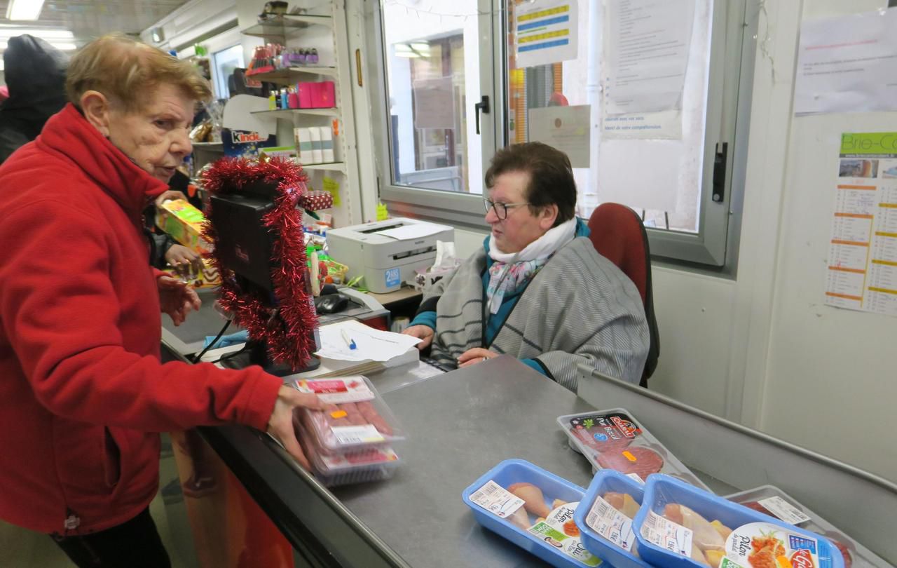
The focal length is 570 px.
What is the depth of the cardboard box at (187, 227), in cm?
200.4
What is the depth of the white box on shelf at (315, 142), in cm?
348.4
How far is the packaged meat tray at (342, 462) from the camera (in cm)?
89.3
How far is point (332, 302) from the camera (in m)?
1.886
